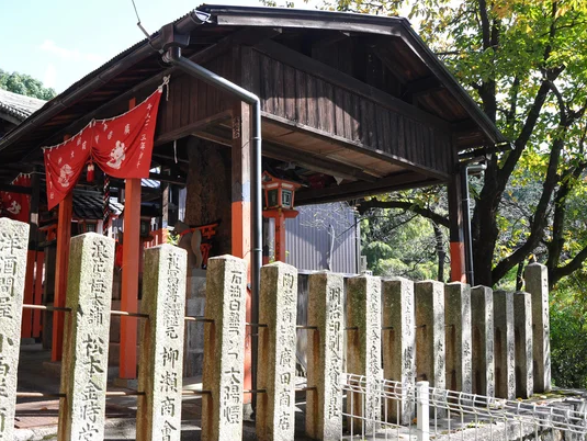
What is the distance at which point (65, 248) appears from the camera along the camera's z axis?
10.5 metres

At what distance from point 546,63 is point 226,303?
393 inches

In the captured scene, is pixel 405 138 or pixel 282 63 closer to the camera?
pixel 282 63

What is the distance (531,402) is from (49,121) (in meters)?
8.82

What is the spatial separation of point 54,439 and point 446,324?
4.50 m

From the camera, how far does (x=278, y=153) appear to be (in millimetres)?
9435

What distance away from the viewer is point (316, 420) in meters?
5.35

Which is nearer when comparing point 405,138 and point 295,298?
point 295,298

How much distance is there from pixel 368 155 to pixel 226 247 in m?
3.09

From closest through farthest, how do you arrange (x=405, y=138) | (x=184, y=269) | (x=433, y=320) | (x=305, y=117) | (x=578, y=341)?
(x=184, y=269) → (x=433, y=320) → (x=305, y=117) → (x=405, y=138) → (x=578, y=341)

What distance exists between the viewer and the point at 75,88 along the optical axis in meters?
8.50

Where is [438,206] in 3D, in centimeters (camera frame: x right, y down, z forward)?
(514, -49, 2013)

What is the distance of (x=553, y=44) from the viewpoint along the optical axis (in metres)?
11.5

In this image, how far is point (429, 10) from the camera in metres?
13.9

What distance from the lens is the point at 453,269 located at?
33.3 ft

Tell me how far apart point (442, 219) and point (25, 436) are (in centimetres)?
1069

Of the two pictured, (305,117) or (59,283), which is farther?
(59,283)

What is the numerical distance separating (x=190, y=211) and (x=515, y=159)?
691 cm

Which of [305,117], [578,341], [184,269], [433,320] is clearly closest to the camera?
[184,269]

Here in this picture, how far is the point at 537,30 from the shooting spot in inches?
437

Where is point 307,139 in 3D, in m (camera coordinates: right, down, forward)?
(0.22, -1.23, 8.74)

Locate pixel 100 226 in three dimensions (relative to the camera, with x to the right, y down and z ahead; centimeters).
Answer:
(-529, 17, 1578)

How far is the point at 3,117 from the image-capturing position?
16917mm
